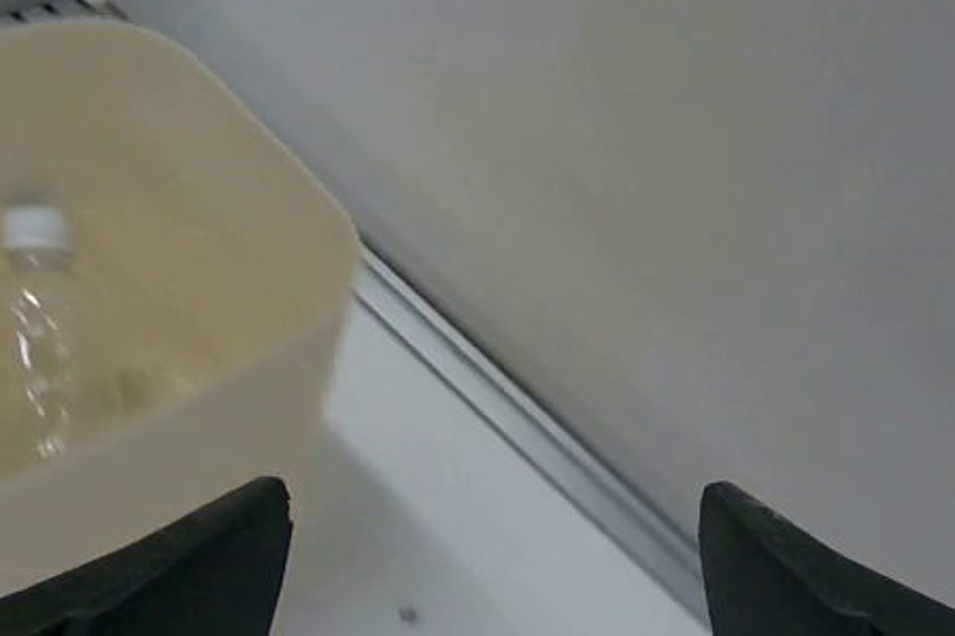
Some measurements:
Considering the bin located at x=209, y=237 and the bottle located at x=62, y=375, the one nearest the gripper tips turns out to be the bin.
